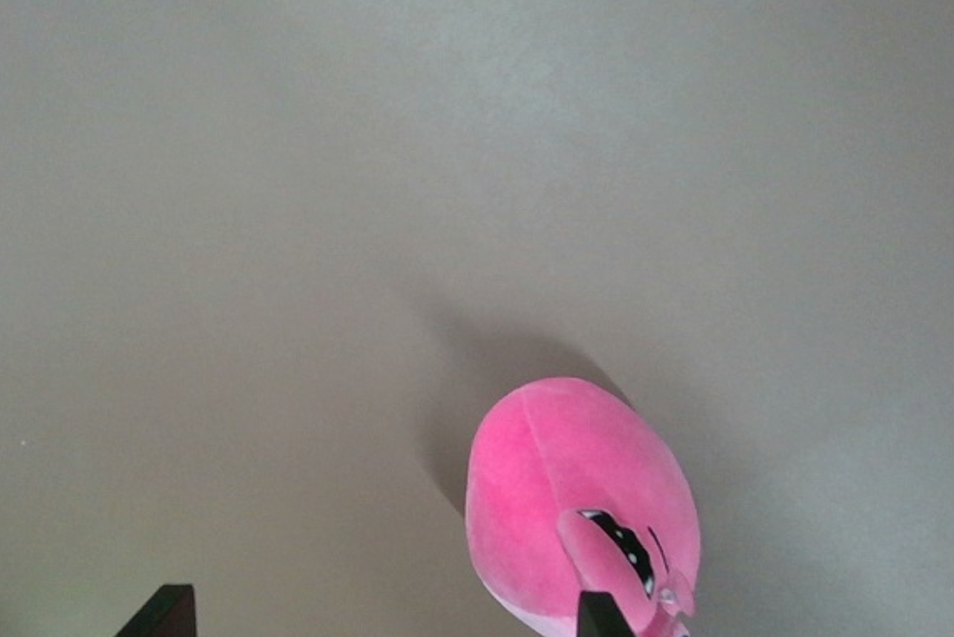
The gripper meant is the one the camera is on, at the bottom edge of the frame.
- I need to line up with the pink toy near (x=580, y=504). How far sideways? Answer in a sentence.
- Measured left/right from the fingertips, the pink toy near (x=580, y=504) sits 9.2 centimetres to the right.
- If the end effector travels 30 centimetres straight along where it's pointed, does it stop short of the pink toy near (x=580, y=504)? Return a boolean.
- false
